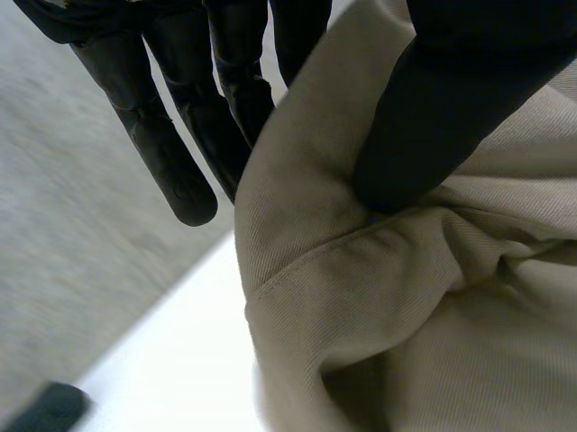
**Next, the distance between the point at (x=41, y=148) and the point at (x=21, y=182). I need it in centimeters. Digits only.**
6.4

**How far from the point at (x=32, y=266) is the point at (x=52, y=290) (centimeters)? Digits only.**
4.9

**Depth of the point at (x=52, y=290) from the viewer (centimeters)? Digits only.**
58.0

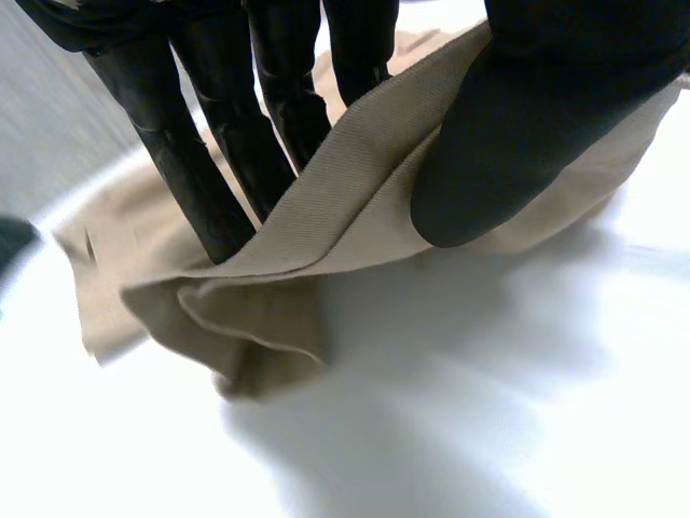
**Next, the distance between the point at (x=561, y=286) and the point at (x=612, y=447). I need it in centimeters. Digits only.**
8.7

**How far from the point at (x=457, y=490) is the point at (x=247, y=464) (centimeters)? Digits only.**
11.8

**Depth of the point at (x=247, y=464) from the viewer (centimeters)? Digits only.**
24.0

